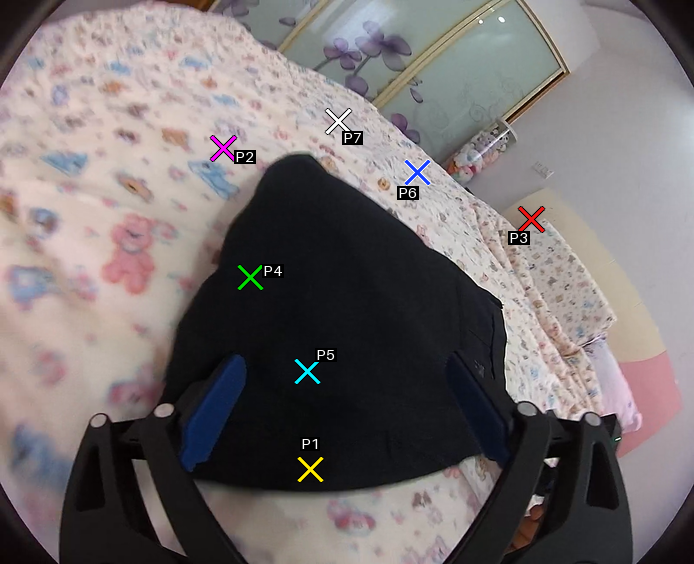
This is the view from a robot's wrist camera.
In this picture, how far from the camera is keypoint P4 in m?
It's 0.137 metres away.

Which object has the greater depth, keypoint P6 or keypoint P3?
Keypoint P3 is deeper.

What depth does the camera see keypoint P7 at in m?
It's 0.612 metres away.

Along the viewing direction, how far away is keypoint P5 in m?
Looks like 0.136 metres.

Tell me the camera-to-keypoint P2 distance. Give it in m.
Looks like 0.225 metres.

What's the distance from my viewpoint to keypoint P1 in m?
Approximately 0.112 metres.

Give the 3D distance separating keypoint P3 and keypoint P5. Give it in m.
It's about 1.595 metres.

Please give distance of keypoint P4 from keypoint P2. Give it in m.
They're about 0.176 metres apart.

